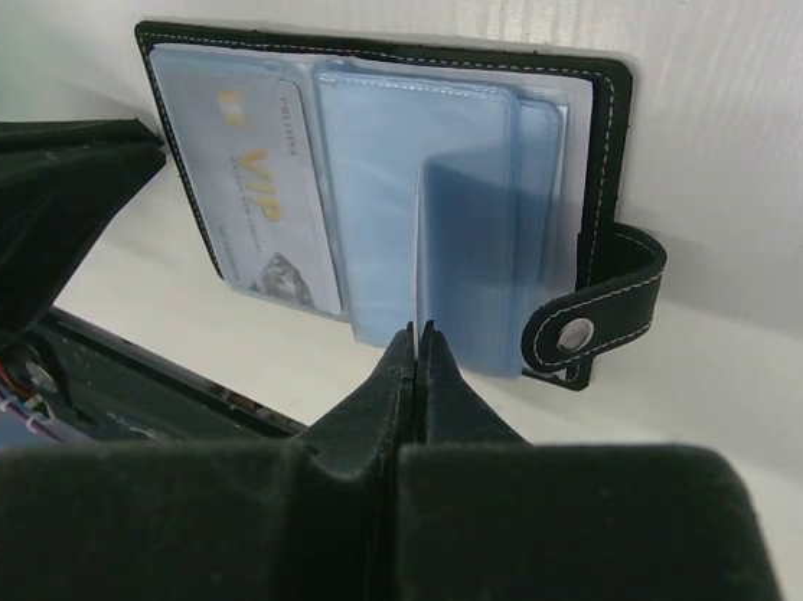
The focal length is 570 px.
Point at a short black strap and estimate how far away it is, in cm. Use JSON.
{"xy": [587, 322], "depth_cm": 13.0}
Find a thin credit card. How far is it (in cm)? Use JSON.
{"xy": [237, 120], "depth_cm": 17.5}
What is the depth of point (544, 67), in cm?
13.1
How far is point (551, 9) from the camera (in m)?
0.13
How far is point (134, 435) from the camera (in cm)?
40.5
